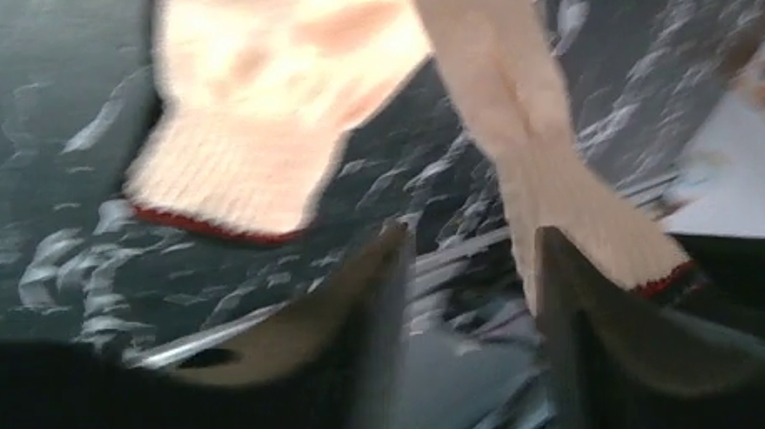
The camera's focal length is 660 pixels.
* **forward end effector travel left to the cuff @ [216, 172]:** 2 in
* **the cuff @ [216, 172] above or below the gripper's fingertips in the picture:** Above
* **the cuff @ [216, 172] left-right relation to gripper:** Left
